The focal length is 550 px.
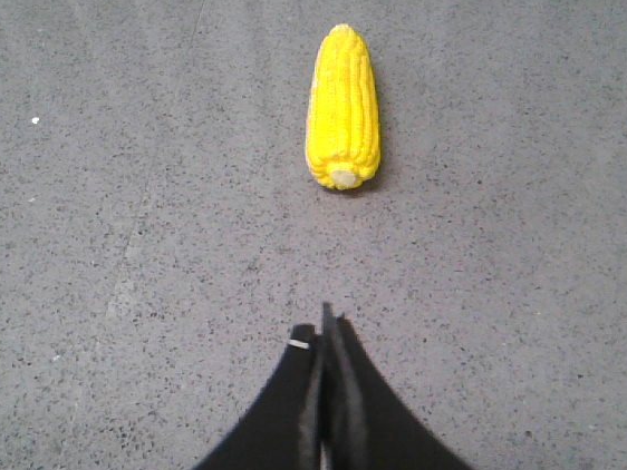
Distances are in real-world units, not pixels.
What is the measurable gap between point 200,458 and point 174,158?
22.0 cm

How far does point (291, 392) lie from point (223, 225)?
0.946ft

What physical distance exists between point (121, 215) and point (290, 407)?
32.3 cm

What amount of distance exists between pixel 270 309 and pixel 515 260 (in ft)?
0.501

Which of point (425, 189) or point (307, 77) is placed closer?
point (425, 189)

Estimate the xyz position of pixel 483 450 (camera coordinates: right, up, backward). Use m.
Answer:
(0.082, -0.104, -0.270)

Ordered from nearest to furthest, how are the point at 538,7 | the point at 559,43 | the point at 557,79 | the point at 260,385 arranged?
the point at 260,385 → the point at 557,79 → the point at 559,43 → the point at 538,7

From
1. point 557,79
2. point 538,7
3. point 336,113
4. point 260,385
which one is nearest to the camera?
point 260,385

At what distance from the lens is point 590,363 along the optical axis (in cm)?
29.5

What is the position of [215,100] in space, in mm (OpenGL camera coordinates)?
(-81, 112, -453)

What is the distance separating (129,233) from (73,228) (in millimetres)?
39

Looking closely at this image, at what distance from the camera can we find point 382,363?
11.82 inches

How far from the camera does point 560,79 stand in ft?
1.472

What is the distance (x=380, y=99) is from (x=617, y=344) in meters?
0.247

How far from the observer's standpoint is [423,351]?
304mm

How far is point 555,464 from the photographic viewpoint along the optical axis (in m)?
0.265

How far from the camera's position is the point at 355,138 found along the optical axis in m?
0.357

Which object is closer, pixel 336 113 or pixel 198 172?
pixel 336 113

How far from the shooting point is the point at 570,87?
0.442m

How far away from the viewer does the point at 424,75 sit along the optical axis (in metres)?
0.462

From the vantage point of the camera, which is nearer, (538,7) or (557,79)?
(557,79)

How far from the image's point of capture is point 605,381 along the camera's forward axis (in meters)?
0.289

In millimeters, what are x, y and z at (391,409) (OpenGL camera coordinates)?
(11, -25, -81)
